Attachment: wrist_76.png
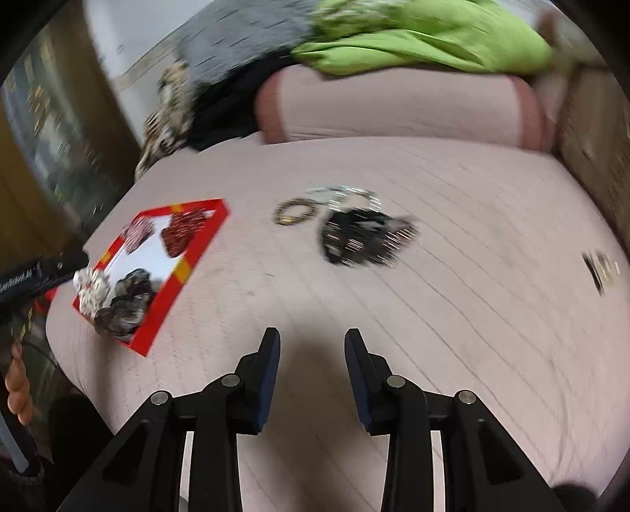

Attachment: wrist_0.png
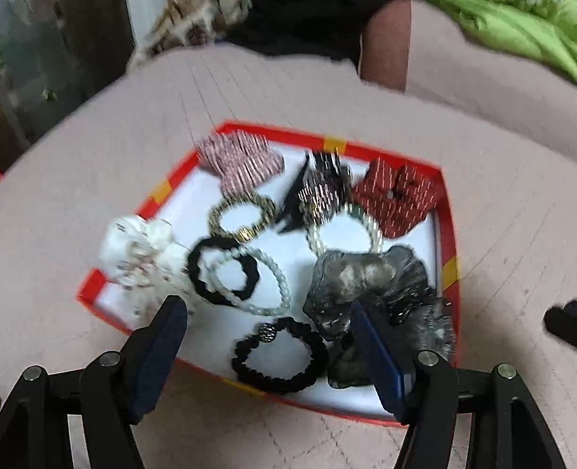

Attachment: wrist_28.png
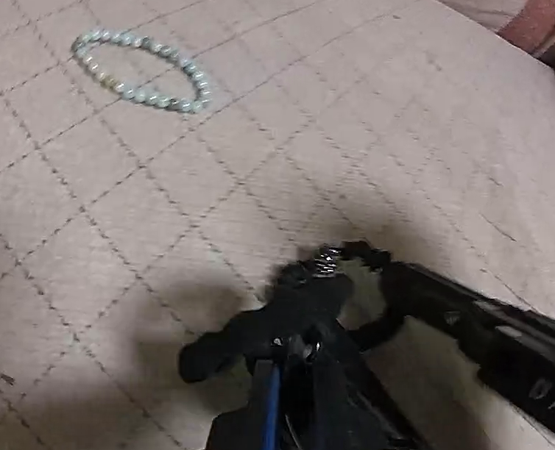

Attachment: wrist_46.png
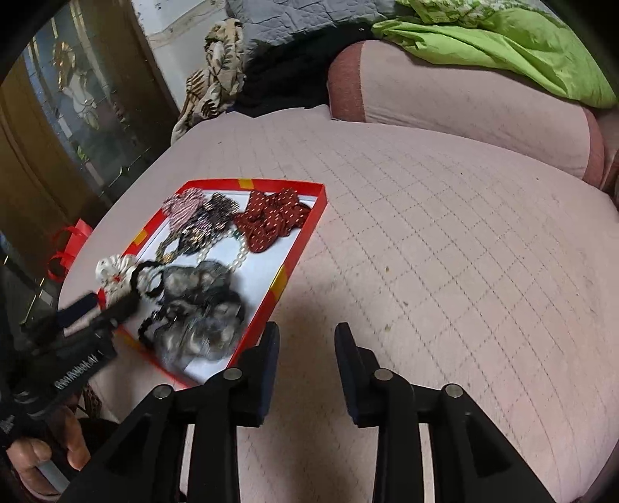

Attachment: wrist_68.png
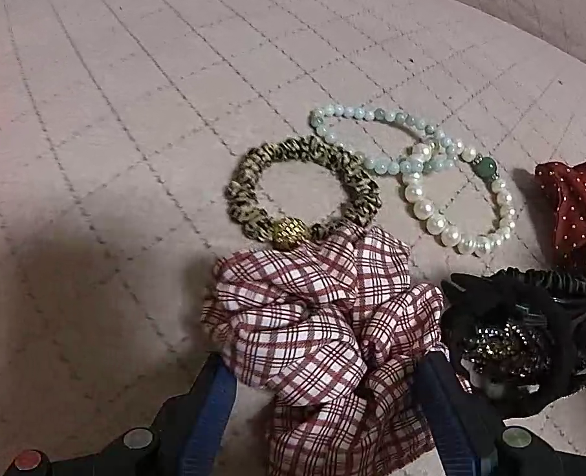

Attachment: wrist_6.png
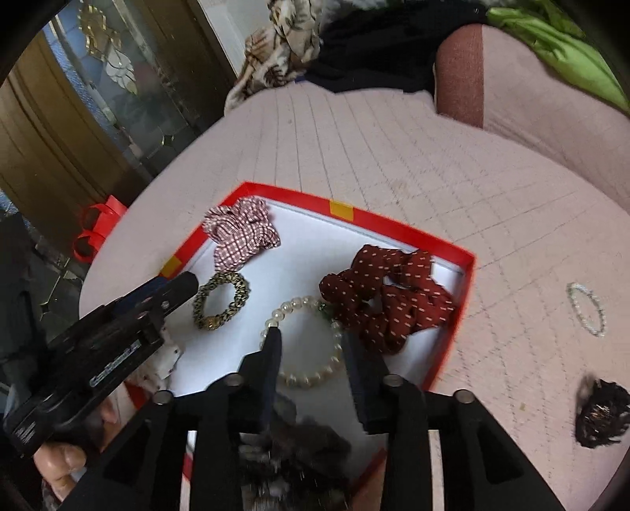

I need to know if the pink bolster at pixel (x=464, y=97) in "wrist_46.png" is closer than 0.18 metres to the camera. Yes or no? no
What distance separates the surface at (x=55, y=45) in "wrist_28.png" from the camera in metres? 0.193 metres.
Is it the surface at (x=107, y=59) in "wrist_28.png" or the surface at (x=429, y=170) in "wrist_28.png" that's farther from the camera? Probably the surface at (x=429, y=170) in "wrist_28.png".
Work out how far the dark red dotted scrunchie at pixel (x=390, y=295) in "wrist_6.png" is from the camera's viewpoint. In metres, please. It's roughly 0.150 metres from the lens.
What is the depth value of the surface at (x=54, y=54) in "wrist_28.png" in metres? Roughly 0.190 metres.
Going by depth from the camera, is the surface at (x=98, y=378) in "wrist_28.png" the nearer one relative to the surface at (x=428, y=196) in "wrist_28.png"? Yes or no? yes
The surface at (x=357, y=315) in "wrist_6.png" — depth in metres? That's 0.156 metres.
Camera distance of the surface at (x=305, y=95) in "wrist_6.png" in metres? 0.443 metres, roughly.
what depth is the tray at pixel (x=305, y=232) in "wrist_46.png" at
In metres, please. 0.253 metres from the camera.
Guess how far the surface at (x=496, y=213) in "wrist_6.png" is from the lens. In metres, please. Looks like 0.197 metres.
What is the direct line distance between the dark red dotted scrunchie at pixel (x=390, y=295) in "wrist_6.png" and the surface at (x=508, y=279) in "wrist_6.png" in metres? They're about 0.124 metres apart.
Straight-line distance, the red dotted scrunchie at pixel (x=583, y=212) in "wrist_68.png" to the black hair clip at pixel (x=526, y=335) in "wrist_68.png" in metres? I get 0.108 metres.
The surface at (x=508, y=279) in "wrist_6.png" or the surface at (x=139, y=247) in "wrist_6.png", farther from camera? My answer is the surface at (x=139, y=247) in "wrist_6.png".
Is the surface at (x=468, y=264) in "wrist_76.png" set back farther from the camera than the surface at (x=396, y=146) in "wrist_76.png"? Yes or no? no
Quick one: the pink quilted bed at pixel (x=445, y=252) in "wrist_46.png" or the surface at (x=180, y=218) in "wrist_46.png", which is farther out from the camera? That would be the surface at (x=180, y=218) in "wrist_46.png".
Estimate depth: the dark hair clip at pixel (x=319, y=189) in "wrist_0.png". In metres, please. Estimated at 0.237 metres.
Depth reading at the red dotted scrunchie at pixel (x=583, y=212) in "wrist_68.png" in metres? It's about 0.176 metres away.
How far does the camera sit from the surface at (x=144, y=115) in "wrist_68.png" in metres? Approximately 0.171 metres.
